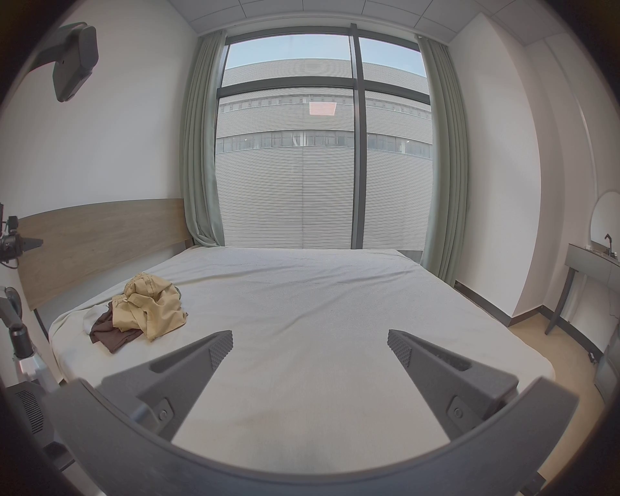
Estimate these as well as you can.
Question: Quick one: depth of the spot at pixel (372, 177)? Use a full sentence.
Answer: From where the picture was taken, the spot at pixel (372, 177) is about 1.37 meters away.

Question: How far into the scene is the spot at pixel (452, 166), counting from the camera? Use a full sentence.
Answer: The z-distance from the camera to the spot at pixel (452, 166) is 1.17 meters.

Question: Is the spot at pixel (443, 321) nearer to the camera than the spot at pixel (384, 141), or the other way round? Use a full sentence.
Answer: Weighing the spot at pixel (384, 141) against the spot at pixel (443, 321) for camera distance, the nearer is the spot at pixel (443, 321).

